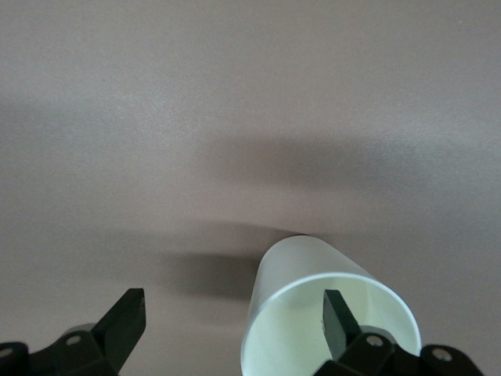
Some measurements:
Input: Hey, is the white cup within 2.2 centimeters of your fingertips right now?
(1) No
(2) Yes
Output: 1
